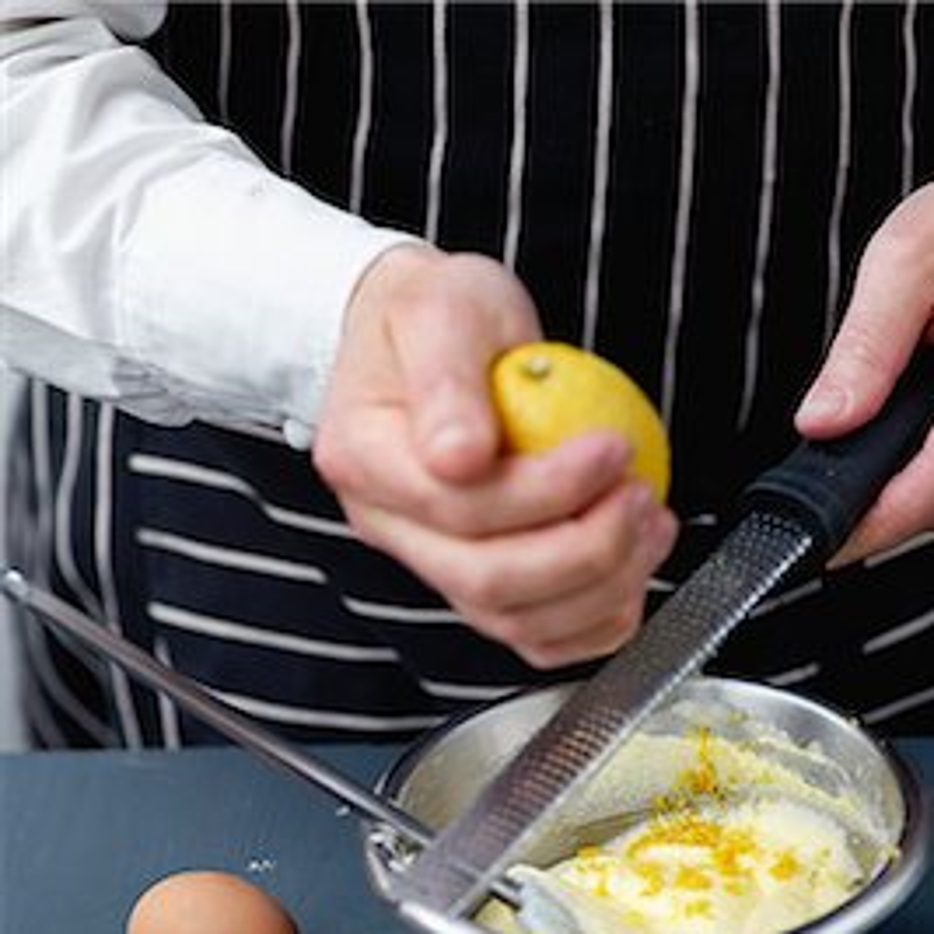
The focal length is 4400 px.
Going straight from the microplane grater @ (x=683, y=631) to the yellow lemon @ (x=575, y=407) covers 0.1m.
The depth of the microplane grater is 1.5m.
